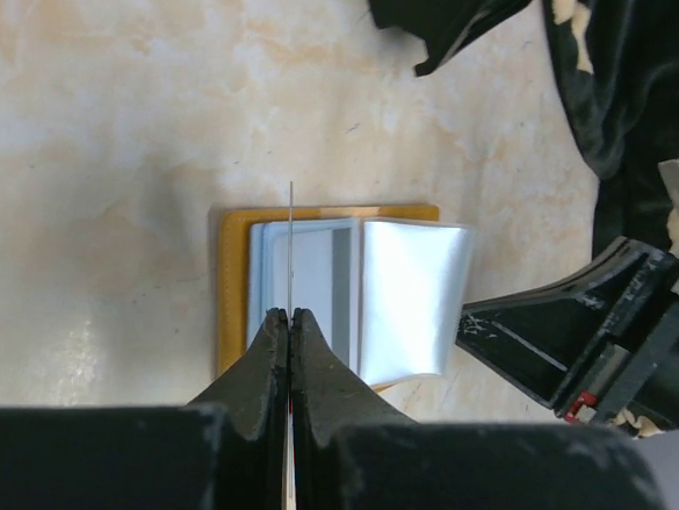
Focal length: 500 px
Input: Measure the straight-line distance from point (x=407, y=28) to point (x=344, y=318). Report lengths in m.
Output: roughly 0.143 m
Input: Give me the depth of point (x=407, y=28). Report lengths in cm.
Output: roughly 24.4 cm
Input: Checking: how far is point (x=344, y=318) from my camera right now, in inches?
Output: roughly 9.7 in
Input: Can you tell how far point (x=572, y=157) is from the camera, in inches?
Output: roughly 19.1 in
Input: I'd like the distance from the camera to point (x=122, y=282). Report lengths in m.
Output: roughly 0.171 m
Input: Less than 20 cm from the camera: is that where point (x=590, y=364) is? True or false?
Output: false
